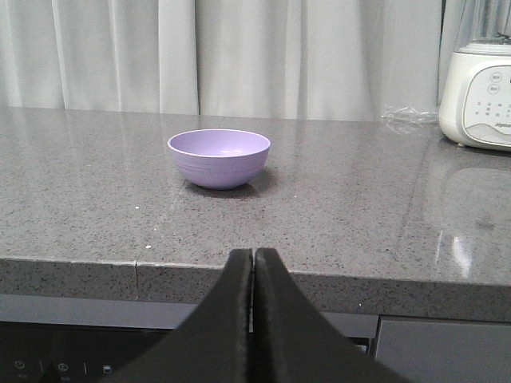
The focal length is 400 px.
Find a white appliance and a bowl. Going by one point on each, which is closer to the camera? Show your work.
White appliance: pixel (474, 117), depth ≈ 67.9 cm
Bowl: pixel (217, 159), depth ≈ 45.7 cm
Depths: 45.7 < 67.9
Closer to the camera: bowl
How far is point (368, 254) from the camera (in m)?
0.378
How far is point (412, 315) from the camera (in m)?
0.358
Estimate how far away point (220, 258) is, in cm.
36.3
